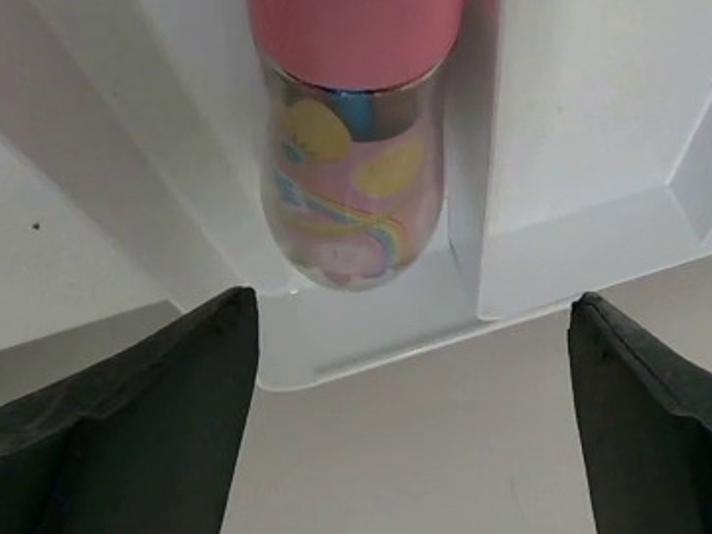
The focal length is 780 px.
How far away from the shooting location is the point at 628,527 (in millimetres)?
100

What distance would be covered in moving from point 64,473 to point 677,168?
11.40 inches

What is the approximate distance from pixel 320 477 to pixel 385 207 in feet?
0.596

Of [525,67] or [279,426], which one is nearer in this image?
[525,67]

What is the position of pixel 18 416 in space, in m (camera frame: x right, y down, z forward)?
(-0.036, 0.016, 0.090)

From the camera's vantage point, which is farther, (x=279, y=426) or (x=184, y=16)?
(x=279, y=426)

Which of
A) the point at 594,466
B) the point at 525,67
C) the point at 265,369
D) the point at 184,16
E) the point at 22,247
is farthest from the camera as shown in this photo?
the point at 265,369

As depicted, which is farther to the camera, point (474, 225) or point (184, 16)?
point (474, 225)

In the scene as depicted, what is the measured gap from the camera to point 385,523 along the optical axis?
0.325 m

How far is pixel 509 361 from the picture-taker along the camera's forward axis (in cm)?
33.9

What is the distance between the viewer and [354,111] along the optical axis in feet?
0.509

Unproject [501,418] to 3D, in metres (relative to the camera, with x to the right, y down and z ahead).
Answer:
(0.063, 0.064, 0.331)

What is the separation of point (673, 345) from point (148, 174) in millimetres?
230

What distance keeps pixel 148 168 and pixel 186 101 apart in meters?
0.027

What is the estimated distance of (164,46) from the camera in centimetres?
18.1

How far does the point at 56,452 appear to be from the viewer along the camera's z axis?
78 millimetres

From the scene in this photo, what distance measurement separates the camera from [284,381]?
31.5cm

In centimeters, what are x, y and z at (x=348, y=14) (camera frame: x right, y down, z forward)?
(-0.1, -4.4, 13.3)

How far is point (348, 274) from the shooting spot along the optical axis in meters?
0.209

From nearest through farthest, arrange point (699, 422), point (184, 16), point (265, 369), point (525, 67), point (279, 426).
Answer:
point (699, 422), point (184, 16), point (525, 67), point (265, 369), point (279, 426)

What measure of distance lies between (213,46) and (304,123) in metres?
0.039

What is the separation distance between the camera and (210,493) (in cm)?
12.3

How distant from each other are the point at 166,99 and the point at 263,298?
0.445ft
